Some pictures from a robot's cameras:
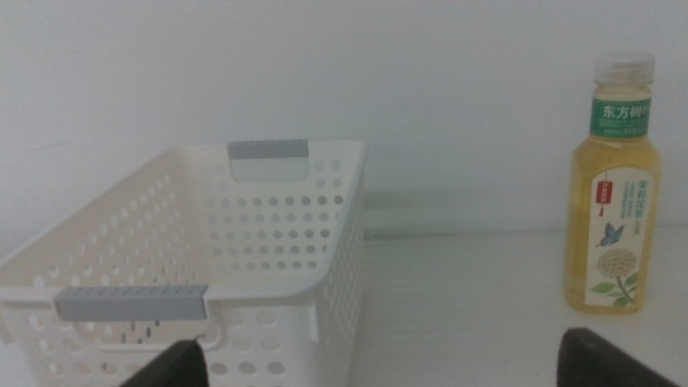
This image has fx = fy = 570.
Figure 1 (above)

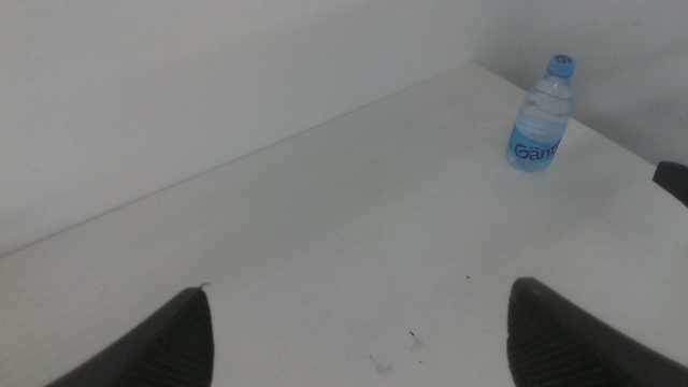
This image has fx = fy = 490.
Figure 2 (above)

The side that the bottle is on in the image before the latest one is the right.
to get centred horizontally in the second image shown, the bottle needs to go left.
